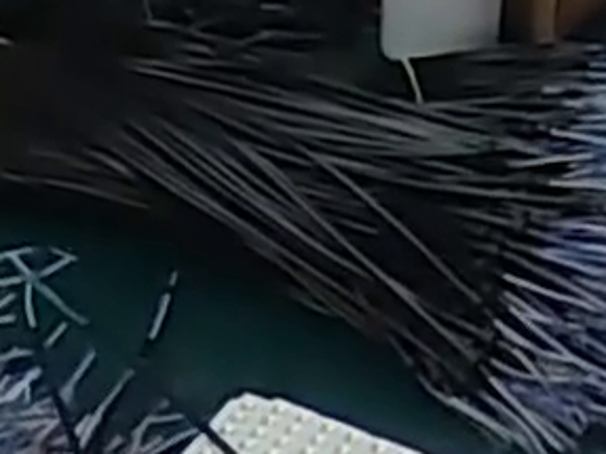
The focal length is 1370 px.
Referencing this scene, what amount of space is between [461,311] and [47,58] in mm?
238

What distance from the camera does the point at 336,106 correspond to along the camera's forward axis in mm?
585

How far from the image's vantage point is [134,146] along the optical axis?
58.1 centimetres

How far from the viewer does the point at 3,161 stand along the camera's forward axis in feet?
1.98

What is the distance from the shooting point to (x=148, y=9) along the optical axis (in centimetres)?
76.3

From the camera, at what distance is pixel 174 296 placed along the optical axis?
56.3 centimetres

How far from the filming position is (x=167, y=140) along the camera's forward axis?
0.57 metres

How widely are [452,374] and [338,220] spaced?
0.08 meters

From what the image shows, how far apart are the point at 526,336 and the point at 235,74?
0.18 meters

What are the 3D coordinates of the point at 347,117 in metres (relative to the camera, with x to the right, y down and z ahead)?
(0.019, -0.047, 0.580)

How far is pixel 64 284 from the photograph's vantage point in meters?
0.53

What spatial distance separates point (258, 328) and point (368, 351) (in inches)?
1.92

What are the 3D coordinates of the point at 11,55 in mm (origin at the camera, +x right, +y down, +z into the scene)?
(-135, -79, 626)

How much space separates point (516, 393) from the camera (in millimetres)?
487

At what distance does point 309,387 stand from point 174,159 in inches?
4.61

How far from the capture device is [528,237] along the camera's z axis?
0.51m

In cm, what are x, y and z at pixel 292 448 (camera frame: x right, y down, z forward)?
(-0.3, 6.9, 42.9)
